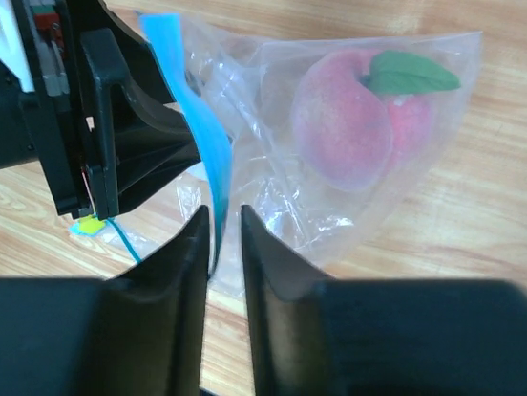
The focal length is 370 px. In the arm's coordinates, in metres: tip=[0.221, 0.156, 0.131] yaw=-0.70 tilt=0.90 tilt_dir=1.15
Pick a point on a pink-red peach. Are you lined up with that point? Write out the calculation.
Pink-red peach: at (342, 128)
Spot straight below the gripper: (280, 192)
Offset right in the picture ≈ 0.040 m
Offset up in the picture ≈ 0.042 m
Picture right, in the arm's axes = (cos(yaw), sin(yaw)) = (cos(-0.70), sin(-0.70)) = (0.765, -0.644)
Picture up, in the arm's axes = (-sin(yaw), cos(yaw)) = (0.644, 0.765)
Move = offset right × picture right + offset up × picture up = 0.040 × (0.765, -0.644) + 0.042 × (0.644, 0.765) = (0.058, 0.006) m
Goal = tip + move = (0.221, 0.156) + (0.058, 0.006) = (0.279, 0.162) m
Distance to move = √(0.058² + 0.006²) = 0.058 m
Lined up (within 0.02 m)? 0.058 ≥ 0.02, so no
